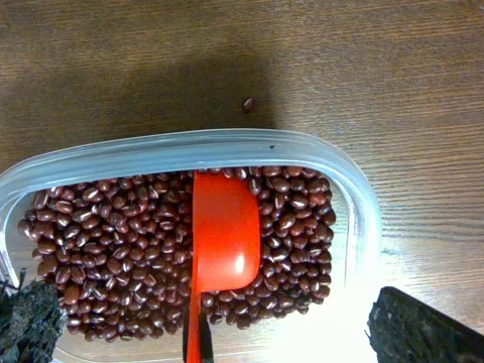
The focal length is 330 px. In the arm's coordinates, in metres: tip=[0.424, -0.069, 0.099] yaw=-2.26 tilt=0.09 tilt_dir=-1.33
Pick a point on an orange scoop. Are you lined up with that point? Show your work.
Orange scoop: pixel (226, 210)
Spot straight below the gripper: (214, 228)
Error right in the image ≈ 0.005 m
Error up in the image ≈ 0.005 m
Image right, in the arm's axes = (cos(yaw), sin(yaw)) = (cos(-2.26), sin(-2.26)) = (-0.636, -0.772)
Image up, in the arm's axes = (-sin(yaw), cos(yaw)) = (0.772, -0.636)
Move = error right * image right + error up * image up = 0.005 * (-0.636, -0.772) + 0.005 * (0.772, -0.636) = (0.001, -0.007) m
Goal = tip + move = (0.424, -0.069) + (0.001, -0.007) = (0.425, -0.076) m
Length of the move = sqrt(0.001^2 + (-0.007)^2) = 0.007 m
Lined up (within 0.02 m)? 0.007 < 0.02, so yes
